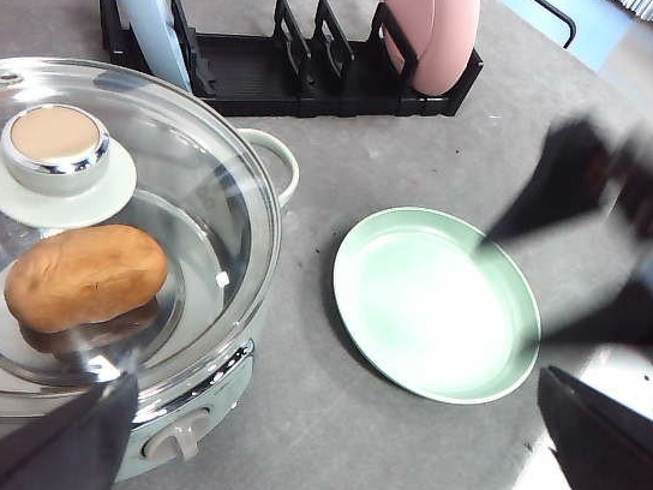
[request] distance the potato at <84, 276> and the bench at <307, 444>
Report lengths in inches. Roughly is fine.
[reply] ~8 inches.
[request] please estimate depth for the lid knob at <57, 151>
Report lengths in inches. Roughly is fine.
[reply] ~10 inches.
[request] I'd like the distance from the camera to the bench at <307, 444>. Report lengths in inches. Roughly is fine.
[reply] ~16 inches.
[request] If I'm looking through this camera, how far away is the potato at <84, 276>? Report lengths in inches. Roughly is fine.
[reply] ~13 inches.
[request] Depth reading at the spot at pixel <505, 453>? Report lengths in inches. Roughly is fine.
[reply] ~18 inches.
